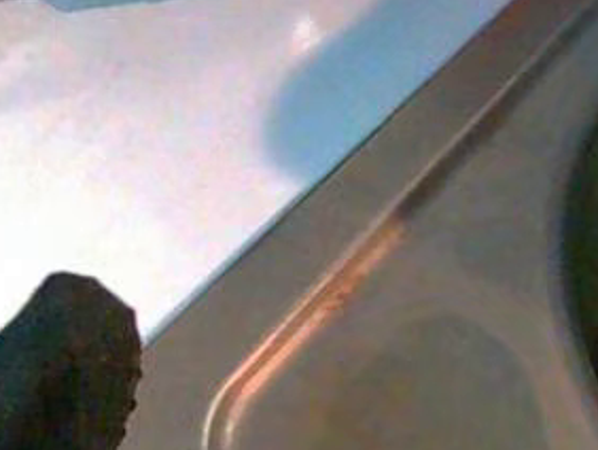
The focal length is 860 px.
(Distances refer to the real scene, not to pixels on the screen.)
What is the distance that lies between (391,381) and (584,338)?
0.128 feet

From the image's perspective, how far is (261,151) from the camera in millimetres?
195

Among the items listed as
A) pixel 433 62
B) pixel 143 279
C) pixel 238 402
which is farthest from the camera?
pixel 433 62

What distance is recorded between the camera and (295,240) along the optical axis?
166 mm

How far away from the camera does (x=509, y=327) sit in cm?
14.7

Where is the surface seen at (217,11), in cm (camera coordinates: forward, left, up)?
(24.0, 2.3, 5.9)

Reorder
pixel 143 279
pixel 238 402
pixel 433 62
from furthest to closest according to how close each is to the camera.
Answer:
pixel 433 62, pixel 143 279, pixel 238 402

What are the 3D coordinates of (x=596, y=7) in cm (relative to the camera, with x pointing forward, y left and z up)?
(21.3, -7.5, 5.5)

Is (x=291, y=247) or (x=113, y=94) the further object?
(x=113, y=94)

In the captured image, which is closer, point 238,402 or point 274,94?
point 238,402

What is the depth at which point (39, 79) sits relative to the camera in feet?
0.753

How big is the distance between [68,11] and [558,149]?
0.489ft

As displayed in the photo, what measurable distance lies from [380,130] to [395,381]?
0.065 metres

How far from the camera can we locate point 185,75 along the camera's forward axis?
0.724 ft

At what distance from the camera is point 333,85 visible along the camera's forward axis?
208 mm

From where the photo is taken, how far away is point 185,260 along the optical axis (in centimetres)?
17.5

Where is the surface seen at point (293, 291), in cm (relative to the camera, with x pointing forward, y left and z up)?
(15.7, 0.1, -1.3)

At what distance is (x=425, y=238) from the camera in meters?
0.164

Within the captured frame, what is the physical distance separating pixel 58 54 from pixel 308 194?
10.0 centimetres

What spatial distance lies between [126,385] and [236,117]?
11.7 centimetres

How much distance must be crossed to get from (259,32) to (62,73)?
54mm

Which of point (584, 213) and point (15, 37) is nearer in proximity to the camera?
point (584, 213)

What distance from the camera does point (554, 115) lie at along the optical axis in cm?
18.6
